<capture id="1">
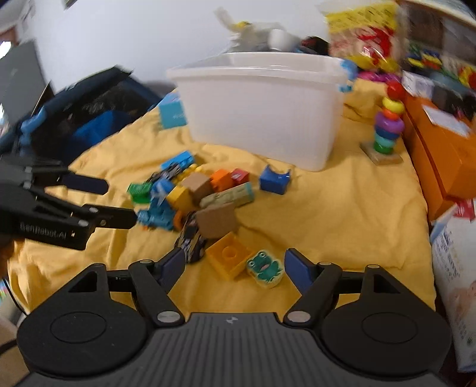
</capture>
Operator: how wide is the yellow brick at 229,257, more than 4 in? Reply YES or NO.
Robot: NO.
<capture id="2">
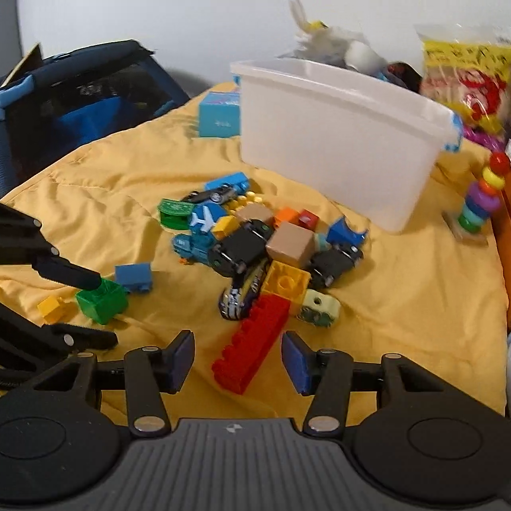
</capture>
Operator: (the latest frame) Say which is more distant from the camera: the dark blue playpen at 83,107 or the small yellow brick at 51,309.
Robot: The dark blue playpen.
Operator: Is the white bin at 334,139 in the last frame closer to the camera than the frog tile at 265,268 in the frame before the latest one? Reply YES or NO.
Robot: NO.
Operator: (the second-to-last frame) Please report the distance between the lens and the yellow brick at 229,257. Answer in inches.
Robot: 7.8 in.
